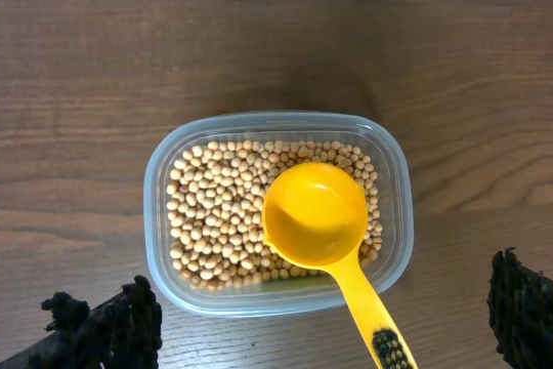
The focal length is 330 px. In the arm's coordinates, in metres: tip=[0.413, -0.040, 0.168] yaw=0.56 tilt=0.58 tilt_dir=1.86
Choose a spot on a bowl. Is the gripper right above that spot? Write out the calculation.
Bowl: pixel (282, 296)
Spot straight below the gripper: (279, 259)
Error right in the picture ≈ 0.001 m
Error up in the picture ≈ -0.022 m
Picture right, in the arm's axes = (cos(yaw), sin(yaw)) = (cos(0.56), sin(0.56)) = (0.847, 0.531)
Picture up, in the arm's axes = (-sin(yaw), cos(yaw)) = (-0.531, 0.847)
Move = error right × picture right + error up × picture up = 0.001 × (0.847, 0.531) + (-0.022) × (-0.531, 0.847) = (0.013, -0.018) m
Target = tip + move = (0.413, -0.040) + (0.013, -0.018) = (0.426, -0.058) m
Distance to move = √(0.013² + (-0.018)²) = 0.022 m
Lined up (within 0.02 m)? 0.022 ≥ 0.02, so no
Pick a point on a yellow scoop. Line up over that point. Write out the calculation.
Yellow scoop: pixel (313, 205)
Spot straight below the gripper: (279, 259)
Error right in the picture ≈ 0.020 m
Error up in the picture ≈ 0.035 m
Picture right, in the arm's axes = (cos(yaw), sin(yaw)) = (cos(0.56), sin(0.56)) = (0.847, 0.531)
Picture up, in the arm's axes = (-sin(yaw), cos(yaw)) = (-0.531, 0.847)
Move = error right × picture right + error up × picture up = 0.020 × (0.847, 0.531) + 0.035 × (-0.531, 0.847) = (-0.002, 0.040) m
Target = tip + move = (0.413, -0.040) + (-0.002, 0.040) = (0.411, 0.000) m
Distance to move = √((-0.002)² + 0.040²) = 0.040 m
Lined up before the move (within 0.02 m)? 0.040 ≥ 0.02, so no
